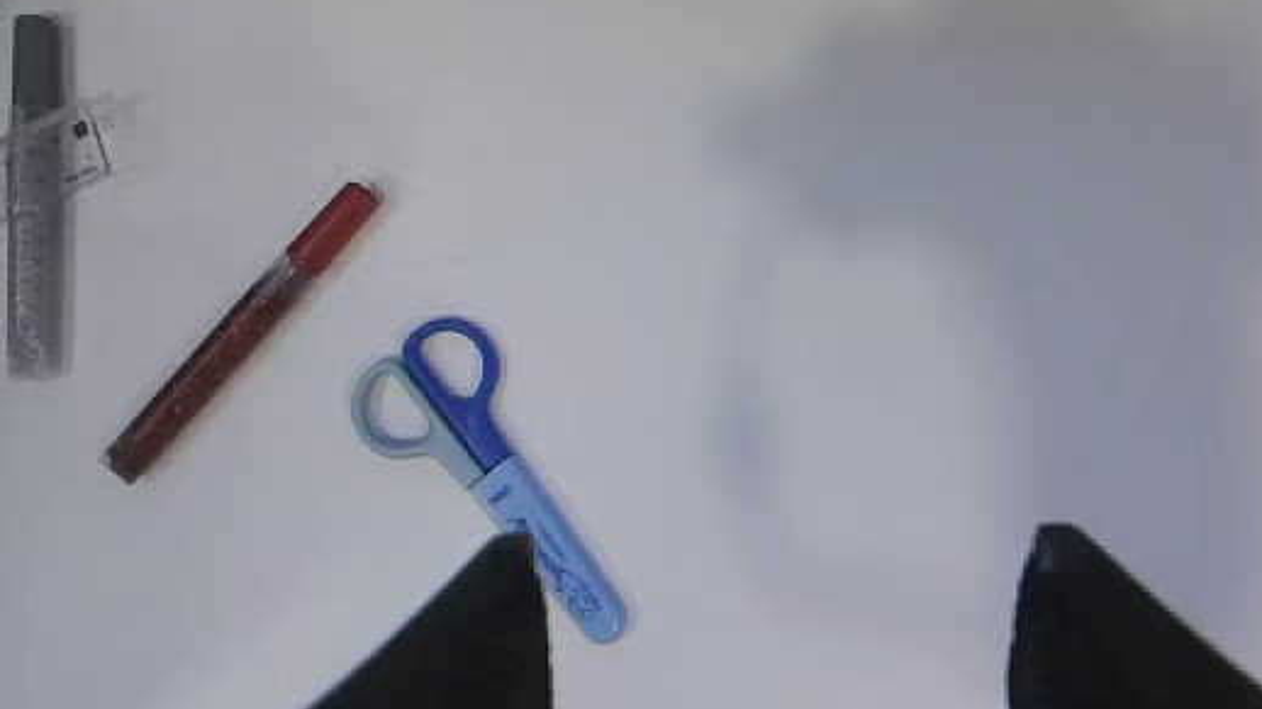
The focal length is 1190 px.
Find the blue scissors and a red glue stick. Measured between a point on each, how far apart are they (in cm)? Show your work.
Blue scissors: at (476, 469), depth ≈ 39.7 cm
Red glue stick: at (239, 330), depth ≈ 40.9 cm
Offset across the image ≈ 9.5 cm
Depth offset = 40.9 - 39.7 = 1.2 cm
Total distance = sqrt(offset across the image^2 + depth offset^2) = sqrt(9.5^2 + 1.2^2) = 9.6 cm
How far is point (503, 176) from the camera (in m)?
0.411
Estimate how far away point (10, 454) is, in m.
0.431
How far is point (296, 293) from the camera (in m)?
0.412
